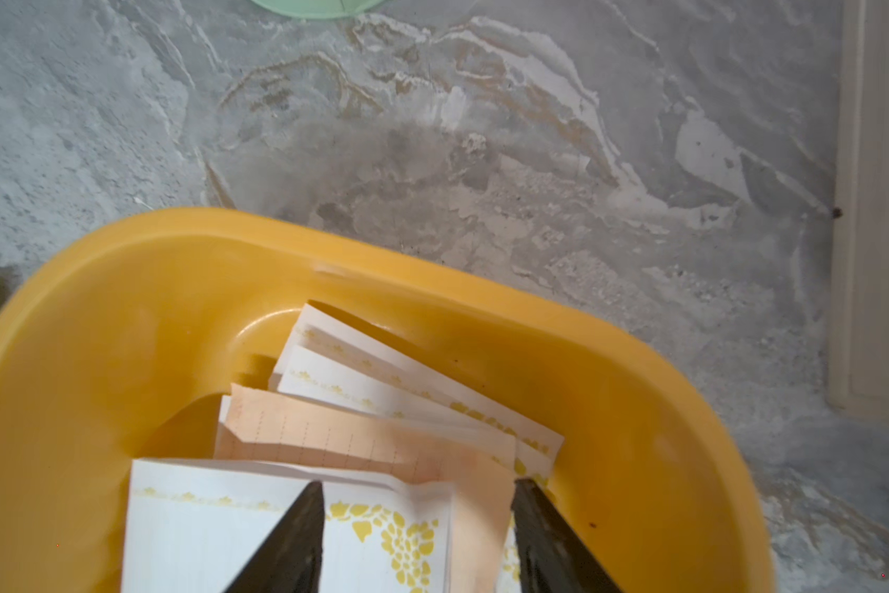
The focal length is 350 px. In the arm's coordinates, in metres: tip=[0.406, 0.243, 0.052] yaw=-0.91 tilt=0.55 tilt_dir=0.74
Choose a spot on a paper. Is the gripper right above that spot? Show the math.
Paper: at (353, 443)
Where the gripper would land: (428, 473)
Offset right in the image ≈ -0.025 m
Offset up in the image ≈ 0.008 m
Image right, in the arm's axes = (cos(yaw), sin(yaw)) = (cos(-0.91), sin(-0.91)) = (0.614, -0.790)
Image up, in the arm's axes = (-sin(yaw), cos(yaw)) = (0.790, 0.614)
Move = offset right * image right + offset up * image up = -0.025 * (0.614, -0.790) + 0.008 * (0.790, 0.614) = (-0.009, 0.025) m
New position = tip + move = (0.406, 0.243) + (-0.009, 0.025) = (0.397, 0.268) m
Length of the move = sqrt((-0.009)^2 + 0.025^2) = 0.027 m
Lined up (within 0.02 m)? 0.027 >= 0.02, so no
